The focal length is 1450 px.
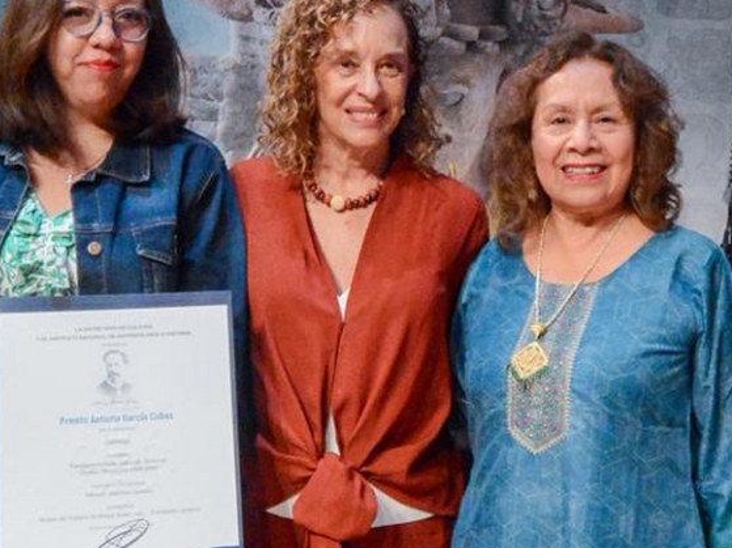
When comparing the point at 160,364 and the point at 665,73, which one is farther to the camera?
the point at 665,73

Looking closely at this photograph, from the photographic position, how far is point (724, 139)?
3.54m

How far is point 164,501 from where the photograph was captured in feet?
6.77

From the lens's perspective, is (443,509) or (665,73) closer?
(443,509)

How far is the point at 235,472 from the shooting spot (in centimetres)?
209

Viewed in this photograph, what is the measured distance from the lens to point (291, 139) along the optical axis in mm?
2429

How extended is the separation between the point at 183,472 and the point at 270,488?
0.30 metres

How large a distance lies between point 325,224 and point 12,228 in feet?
1.68

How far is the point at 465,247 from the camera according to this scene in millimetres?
2470

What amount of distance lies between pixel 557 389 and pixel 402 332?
10.7 inches

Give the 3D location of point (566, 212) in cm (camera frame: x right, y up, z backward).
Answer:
(33, 10, -236)

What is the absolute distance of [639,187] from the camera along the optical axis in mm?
2308

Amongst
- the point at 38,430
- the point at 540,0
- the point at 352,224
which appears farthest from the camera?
the point at 540,0

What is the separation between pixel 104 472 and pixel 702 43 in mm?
2061

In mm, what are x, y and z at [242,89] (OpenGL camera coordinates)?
(-296, 447, -3531)

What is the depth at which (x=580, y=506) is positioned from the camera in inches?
86.6

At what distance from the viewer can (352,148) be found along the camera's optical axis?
2.43 metres

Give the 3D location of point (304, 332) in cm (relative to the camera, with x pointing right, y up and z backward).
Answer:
(-10, -9, -233)

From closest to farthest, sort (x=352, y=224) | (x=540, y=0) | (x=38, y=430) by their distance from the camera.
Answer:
(x=38, y=430), (x=352, y=224), (x=540, y=0)

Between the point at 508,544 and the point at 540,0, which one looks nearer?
the point at 508,544

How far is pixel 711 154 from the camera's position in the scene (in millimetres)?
3548

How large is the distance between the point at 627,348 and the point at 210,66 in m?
1.64

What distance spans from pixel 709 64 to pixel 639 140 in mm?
1304
